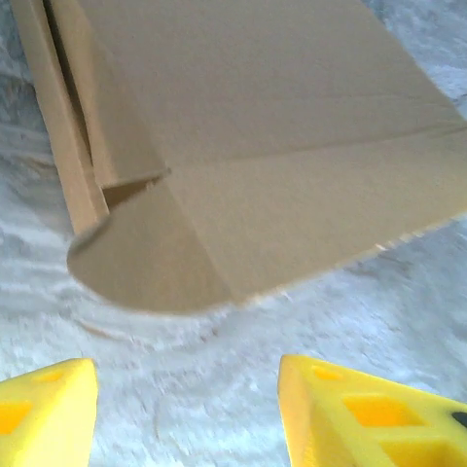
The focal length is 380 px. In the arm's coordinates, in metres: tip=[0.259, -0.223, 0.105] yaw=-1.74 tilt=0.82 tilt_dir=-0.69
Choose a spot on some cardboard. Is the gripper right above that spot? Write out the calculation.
Cardboard: at (270, 140)
Where the gripper would land: (89, 354)
Gap right in the picture ≈ 0.036 m
Gap up in the picture ≈ 0.074 m
Picture right, in the arm's axes = (cos(yaw), sin(yaw)) = (cos(-1.74), sin(-1.74)) = (-0.168, -0.986)
Picture up, in the arm's axes = (-sin(yaw), cos(yaw)) = (0.986, -0.168)
Move = gap right × picture right + gap up × picture up = 0.036 × (-0.168, -0.986) + 0.074 × (0.986, -0.168) = (0.067, -0.048) m
Goal = tip + move = (0.259, -0.223) + (0.067, -0.048) = (0.326, -0.271) m
Distance to move = √(0.067² + (-0.048)²) = 0.082 m
Lined up (within 0.02 m)? 0.082 ≥ 0.02, so no
